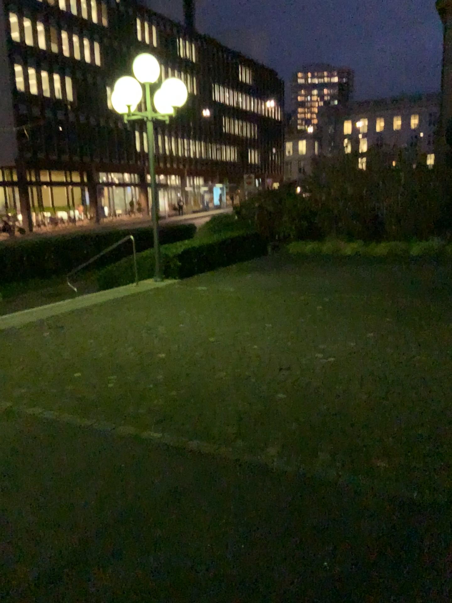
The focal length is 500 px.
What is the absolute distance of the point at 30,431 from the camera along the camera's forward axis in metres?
3.49

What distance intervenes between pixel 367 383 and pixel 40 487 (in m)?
2.52

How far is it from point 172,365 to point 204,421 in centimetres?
124

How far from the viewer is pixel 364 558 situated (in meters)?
2.16

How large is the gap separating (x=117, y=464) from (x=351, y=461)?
138 cm

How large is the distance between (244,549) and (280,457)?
818 millimetres

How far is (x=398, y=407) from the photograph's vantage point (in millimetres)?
3582

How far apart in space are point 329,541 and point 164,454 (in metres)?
1.19

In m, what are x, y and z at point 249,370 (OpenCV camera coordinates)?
(0.22, 0.67, 4.48)

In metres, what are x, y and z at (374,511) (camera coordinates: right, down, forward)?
(0.73, 1.06, 2.47)

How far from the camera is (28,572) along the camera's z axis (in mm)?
2170

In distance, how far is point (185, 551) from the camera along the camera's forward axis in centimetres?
226

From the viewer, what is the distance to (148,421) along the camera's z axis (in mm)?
3555

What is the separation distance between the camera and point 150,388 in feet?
13.6

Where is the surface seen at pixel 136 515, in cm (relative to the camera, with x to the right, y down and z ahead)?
(-45, 111, 253)

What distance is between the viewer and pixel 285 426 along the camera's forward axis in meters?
3.40

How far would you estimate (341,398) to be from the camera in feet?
12.5
